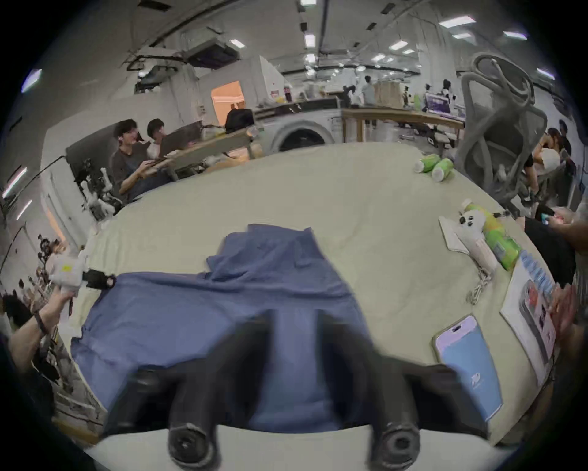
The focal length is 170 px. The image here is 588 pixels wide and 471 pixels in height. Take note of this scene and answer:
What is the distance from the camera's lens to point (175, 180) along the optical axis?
51.48 inches

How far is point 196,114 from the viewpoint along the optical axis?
4172 mm

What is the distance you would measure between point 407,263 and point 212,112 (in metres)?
6.776

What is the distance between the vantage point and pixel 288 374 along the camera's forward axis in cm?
11.2

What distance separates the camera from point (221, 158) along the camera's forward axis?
62.32 inches

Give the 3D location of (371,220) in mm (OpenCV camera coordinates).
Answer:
(146, -29, 306)

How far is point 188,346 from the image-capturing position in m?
0.172

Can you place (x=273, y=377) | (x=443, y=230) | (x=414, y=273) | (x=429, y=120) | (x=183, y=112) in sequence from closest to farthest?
(x=273, y=377)
(x=414, y=273)
(x=443, y=230)
(x=429, y=120)
(x=183, y=112)

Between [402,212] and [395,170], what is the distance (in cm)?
24.6

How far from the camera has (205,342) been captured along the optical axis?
17.5cm

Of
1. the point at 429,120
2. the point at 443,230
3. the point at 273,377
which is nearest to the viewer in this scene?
the point at 273,377

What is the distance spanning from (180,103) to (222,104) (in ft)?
4.833

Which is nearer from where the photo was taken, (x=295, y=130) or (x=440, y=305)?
(x=440, y=305)

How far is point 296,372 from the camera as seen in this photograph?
112 mm

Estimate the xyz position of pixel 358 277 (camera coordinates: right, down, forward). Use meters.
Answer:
(0.087, 0.057, 0.221)

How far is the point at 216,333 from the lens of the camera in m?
0.184

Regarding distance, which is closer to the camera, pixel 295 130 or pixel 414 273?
pixel 414 273

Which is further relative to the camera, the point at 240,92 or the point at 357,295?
the point at 240,92

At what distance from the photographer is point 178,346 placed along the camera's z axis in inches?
6.73

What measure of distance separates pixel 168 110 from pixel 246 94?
263.6 cm

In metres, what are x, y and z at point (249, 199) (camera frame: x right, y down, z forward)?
(-0.125, -0.102, 0.469)

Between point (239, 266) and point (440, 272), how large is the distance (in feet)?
1.009

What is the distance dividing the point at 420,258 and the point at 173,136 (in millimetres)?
1604
